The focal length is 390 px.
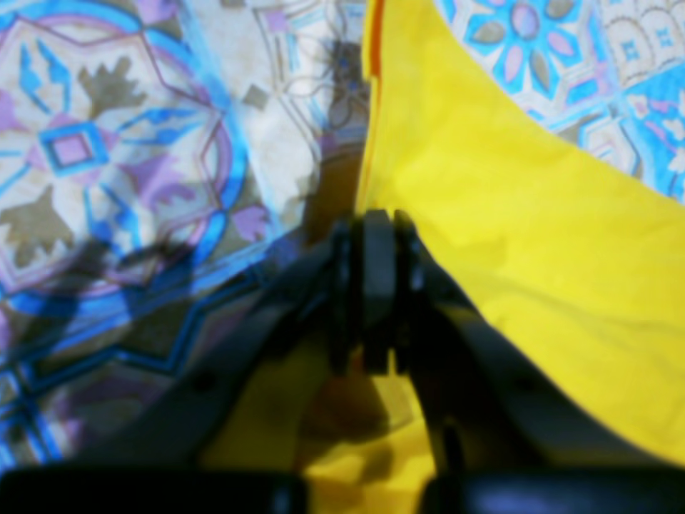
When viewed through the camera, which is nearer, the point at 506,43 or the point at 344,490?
the point at 344,490

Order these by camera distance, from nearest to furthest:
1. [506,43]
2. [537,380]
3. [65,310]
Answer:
[537,380], [65,310], [506,43]

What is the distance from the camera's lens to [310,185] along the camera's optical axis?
13.3 centimetres

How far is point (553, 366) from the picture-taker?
6.06 inches

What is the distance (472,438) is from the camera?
0.07m

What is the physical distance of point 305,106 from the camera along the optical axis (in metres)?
0.13

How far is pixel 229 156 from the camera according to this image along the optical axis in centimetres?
12.6

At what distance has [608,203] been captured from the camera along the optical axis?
0.16 meters

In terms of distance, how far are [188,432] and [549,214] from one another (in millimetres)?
149

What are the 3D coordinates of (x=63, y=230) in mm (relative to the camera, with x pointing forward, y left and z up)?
(113, 77, 7)

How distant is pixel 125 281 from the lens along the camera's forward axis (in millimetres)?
116

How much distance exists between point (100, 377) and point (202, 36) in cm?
10.7

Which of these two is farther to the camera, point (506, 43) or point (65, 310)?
point (506, 43)

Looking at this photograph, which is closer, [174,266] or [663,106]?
[174,266]

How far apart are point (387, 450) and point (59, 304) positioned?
10.5cm

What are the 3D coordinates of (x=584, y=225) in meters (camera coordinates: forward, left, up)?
(0.157, -0.103, 0.014)

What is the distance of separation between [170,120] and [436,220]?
0.306 feet

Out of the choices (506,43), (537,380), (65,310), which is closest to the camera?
(537,380)

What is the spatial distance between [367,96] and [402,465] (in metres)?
0.13

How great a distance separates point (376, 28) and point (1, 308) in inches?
5.57

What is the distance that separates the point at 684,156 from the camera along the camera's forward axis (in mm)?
190

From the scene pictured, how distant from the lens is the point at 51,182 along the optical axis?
113mm

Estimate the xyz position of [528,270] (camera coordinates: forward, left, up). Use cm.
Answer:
(15.2, -7.6, -0.6)
